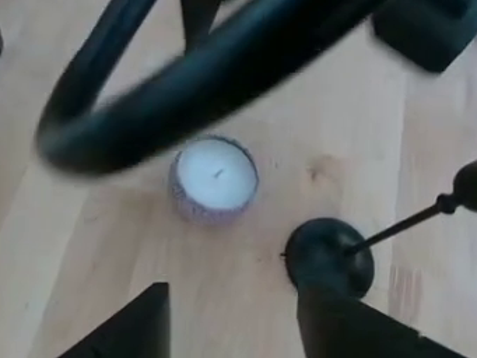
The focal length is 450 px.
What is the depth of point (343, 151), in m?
0.37
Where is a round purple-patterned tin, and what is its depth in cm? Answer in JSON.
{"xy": [216, 178], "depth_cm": 31.0}
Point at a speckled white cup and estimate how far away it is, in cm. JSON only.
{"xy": [206, 214], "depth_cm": 31.1}
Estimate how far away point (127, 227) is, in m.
0.32
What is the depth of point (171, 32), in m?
0.38
